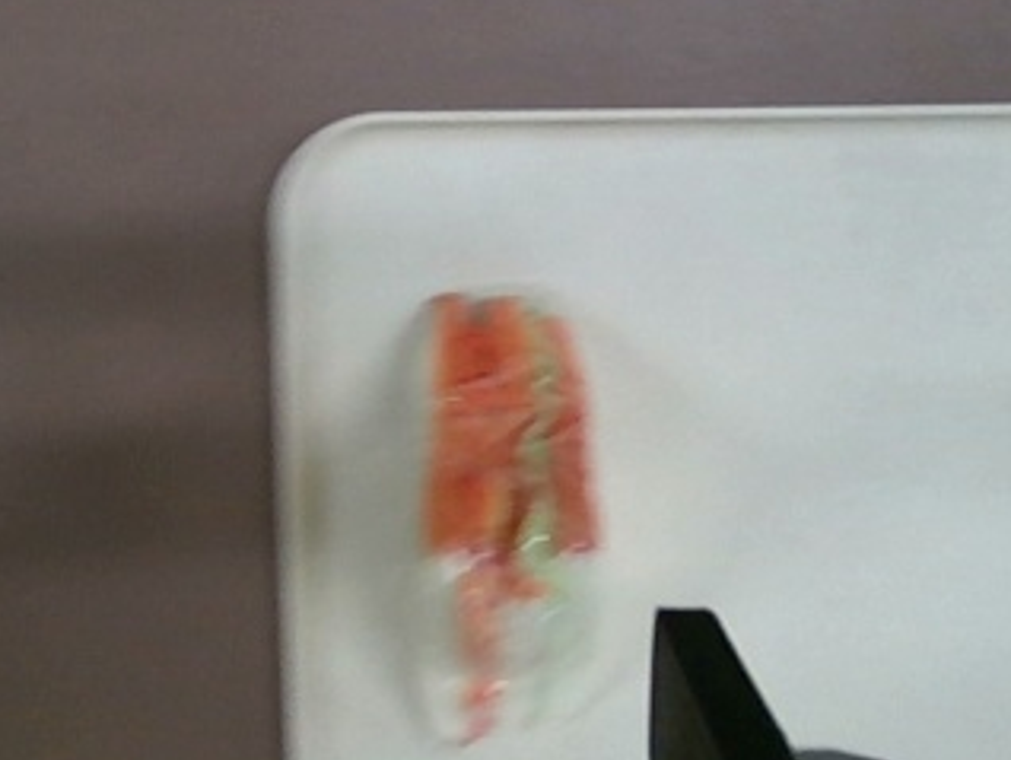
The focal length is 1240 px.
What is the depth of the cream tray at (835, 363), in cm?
41.9
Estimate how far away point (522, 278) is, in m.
0.403
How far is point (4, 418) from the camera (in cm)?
41.0
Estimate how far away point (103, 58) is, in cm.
39.8
